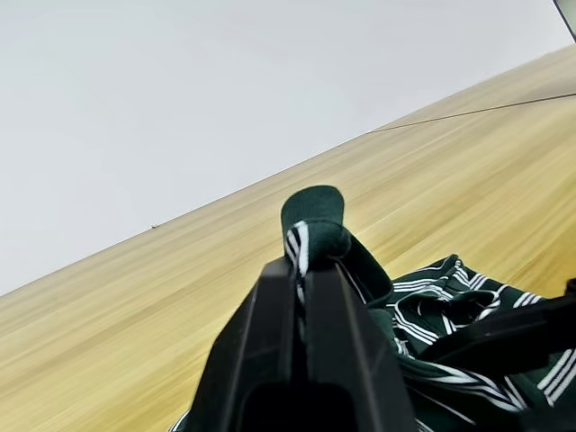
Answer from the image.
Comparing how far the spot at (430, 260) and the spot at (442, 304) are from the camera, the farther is the spot at (430, 260).
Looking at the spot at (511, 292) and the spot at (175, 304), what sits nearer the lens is the spot at (511, 292).
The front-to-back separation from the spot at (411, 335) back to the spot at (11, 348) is 21.8 cm.
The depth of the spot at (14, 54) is 60.9 cm.
